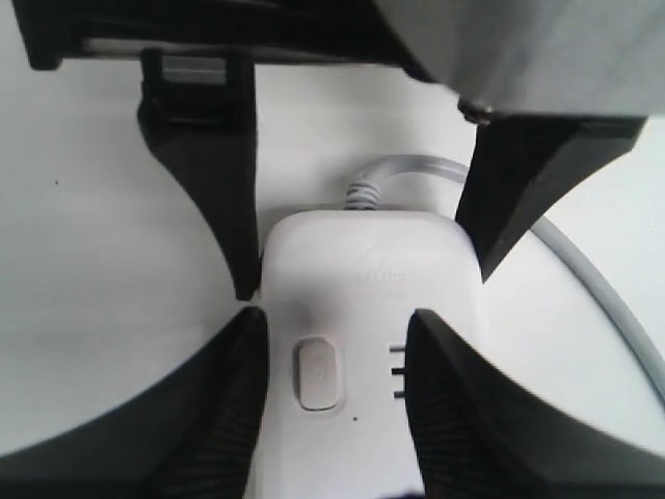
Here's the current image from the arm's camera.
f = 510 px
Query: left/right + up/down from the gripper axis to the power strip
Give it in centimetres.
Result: Before approaching the power strip, the arm must first move 0.9 cm right and 0.9 cm up.
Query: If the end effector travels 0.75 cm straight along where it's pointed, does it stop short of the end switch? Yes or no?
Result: Yes.
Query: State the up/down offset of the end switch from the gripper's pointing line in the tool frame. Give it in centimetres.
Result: In the wrist view, the vertical jog that puts the tool tip in line with the end switch is 1.5 cm down.
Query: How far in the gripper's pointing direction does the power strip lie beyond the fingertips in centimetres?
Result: The gripper's remaining advance to be level with the power strip is 4.2 cm.
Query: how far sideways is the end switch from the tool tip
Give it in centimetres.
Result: The left/right displacement of the end switch relative to the tool tip is 0.5 cm left.
